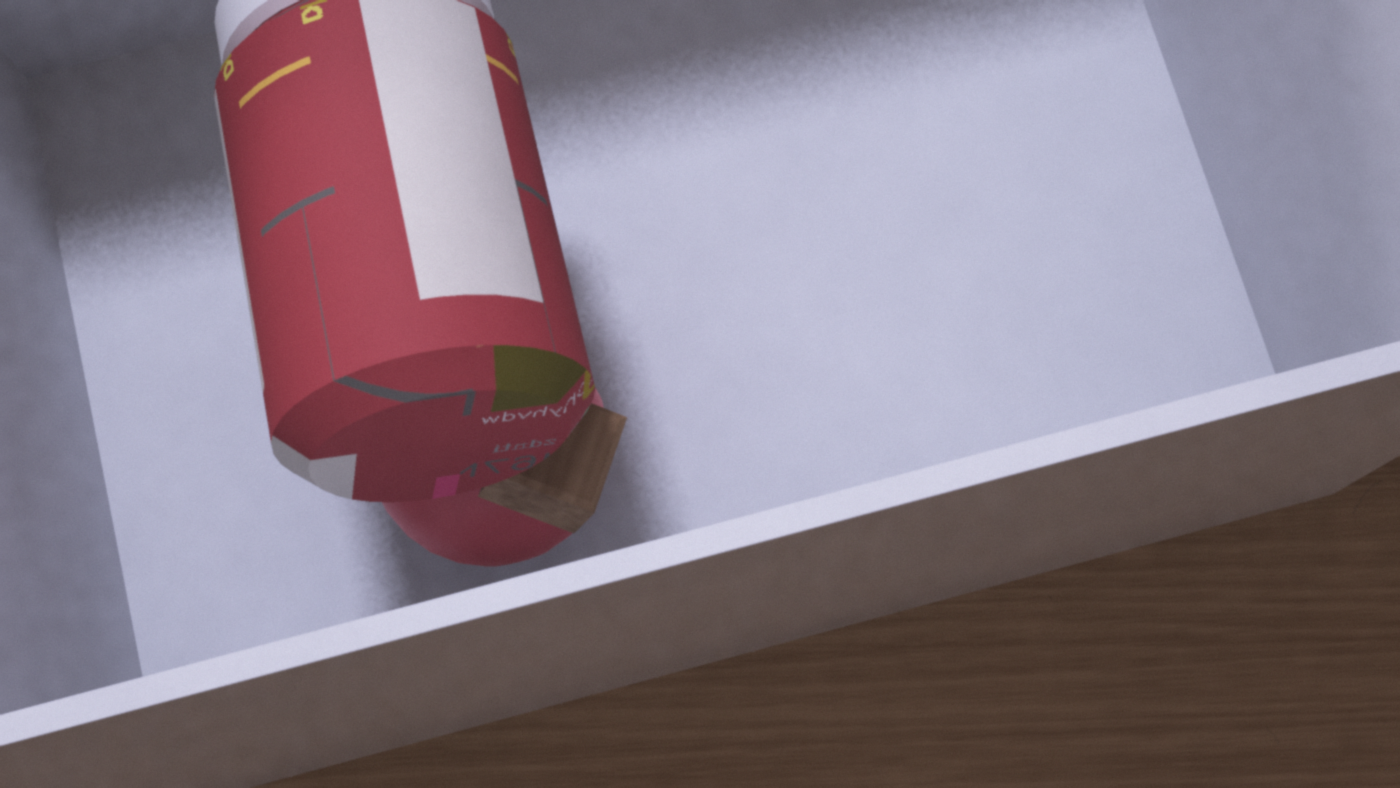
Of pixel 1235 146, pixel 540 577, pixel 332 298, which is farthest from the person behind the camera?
pixel 1235 146

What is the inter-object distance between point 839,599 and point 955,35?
6.75 inches

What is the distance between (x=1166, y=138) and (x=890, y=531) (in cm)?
20.8

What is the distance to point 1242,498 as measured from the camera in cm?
41.2

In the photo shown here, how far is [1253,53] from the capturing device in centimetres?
42.3

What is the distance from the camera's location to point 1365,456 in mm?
396

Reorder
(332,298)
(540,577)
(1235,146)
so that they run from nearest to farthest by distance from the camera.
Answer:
1. (540,577)
2. (332,298)
3. (1235,146)

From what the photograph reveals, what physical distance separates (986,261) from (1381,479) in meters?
0.112

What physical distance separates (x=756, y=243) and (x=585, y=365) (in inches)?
5.33

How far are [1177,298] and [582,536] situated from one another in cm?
16.2

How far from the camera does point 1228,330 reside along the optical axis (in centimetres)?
46.5

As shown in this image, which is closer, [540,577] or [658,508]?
[540,577]

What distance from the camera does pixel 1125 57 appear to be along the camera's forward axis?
484mm

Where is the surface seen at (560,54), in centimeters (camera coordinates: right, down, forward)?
(-3.7, -9.0, 48.6)

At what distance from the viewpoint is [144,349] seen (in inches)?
18.45

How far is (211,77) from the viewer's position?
48.6 cm

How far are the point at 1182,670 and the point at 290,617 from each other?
219 millimetres

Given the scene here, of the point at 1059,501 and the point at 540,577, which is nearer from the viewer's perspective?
the point at 540,577

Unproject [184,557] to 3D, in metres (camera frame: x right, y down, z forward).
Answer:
(-0.128, 0.041, 0.456)

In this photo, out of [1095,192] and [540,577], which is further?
[1095,192]

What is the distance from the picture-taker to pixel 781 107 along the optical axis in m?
0.482

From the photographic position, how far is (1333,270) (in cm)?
41.0

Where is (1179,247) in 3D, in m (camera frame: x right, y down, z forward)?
(0.123, -0.038, 0.471)
